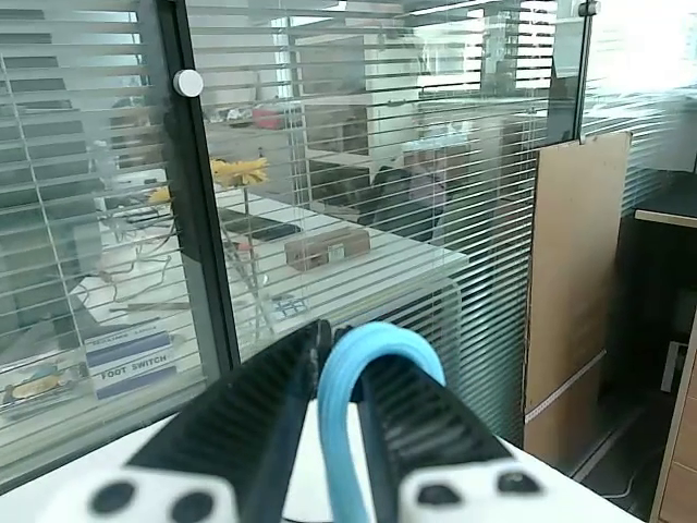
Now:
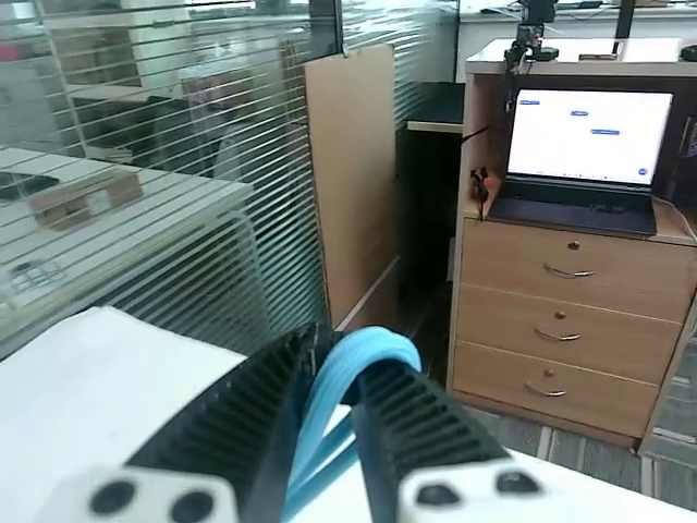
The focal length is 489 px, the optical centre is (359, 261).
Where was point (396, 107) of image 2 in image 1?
[625, 194]
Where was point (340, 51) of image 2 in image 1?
[576, 138]
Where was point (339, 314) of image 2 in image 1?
[534, 399]
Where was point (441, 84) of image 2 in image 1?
[678, 173]
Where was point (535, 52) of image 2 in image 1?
out of view
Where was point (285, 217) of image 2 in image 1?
[494, 292]
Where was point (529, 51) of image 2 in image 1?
out of view
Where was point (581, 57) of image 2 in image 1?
out of view
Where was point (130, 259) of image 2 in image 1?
[359, 308]
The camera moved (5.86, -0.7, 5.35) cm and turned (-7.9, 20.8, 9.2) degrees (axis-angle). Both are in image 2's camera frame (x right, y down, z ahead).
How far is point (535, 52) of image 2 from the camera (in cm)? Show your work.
Same point in image 1: out of view, so can't triangulate
Estimated depth ≈ 105.6 cm
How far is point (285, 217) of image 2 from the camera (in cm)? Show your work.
Same point in image 1: (494, 292)
Lens distortion: small
With the camera's turn undone = (494, 292) rotated by (7.9, -20.8, -9.2) degrees = (311, 217)
Parallax in x = 311 − 285 = 26 px
Pixels from centre = 311 − 359 = -48 px
Depth = (focal length × move right − pixels from centre × move ahead) / parallax = (489 × 5.86 − (-48) × 5.35) / 26 = (2865.54 − (-256.8)) / 26 = 3122.34 / 26 = 120.1 cm
